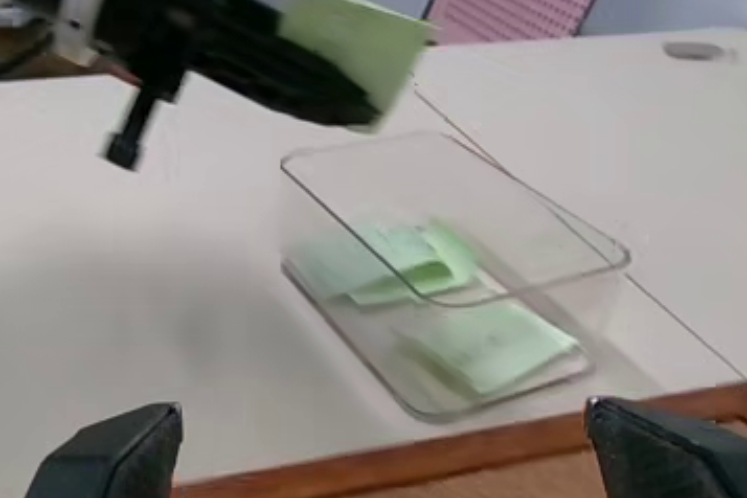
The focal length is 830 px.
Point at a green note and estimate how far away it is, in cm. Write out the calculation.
Position in the image: (377, 44)
Edges: (290, 7), (410, 70)
Apparent size = sqrt((410 - 290)^2 + (70 - 7)^2) = 136 px
Physical size: about 4.8 cm
Depth = focal length * physical size / apparent size = 830 * 4.8 / 136 = 29.3 cm
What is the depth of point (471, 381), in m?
0.322
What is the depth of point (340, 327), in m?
0.366
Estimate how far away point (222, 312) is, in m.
0.377
